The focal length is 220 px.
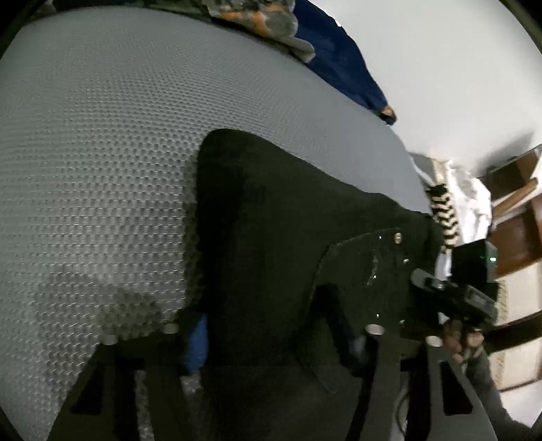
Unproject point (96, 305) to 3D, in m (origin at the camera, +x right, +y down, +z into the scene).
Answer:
(-0.091, 0.042, 0.078)

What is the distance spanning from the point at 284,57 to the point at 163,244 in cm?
38.0

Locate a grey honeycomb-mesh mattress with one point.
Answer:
(96, 151)

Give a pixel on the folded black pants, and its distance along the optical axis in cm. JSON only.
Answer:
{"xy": [288, 246], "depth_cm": 12.7}

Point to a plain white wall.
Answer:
(445,64)

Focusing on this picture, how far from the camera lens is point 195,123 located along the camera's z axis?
0.502ft

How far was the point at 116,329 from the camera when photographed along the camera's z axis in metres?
0.080

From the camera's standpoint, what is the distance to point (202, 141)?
5.84 inches

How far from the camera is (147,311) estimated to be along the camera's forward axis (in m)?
0.094

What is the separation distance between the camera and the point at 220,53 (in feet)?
0.688

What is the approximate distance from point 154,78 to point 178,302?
0.617ft

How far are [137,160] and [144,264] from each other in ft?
0.221

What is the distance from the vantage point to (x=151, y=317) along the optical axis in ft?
0.308

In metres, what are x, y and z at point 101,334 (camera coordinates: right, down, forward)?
(-0.088, 0.058, 0.074)

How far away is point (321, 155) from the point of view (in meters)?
0.239

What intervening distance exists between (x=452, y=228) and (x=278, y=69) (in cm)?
89.9

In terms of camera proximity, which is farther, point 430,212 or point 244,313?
point 430,212

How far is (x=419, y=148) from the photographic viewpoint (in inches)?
29.53

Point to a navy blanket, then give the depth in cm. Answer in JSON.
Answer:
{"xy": [334, 53], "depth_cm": 31.5}

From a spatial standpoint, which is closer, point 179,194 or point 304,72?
point 179,194

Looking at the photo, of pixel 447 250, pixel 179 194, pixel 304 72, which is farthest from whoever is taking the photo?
pixel 447 250
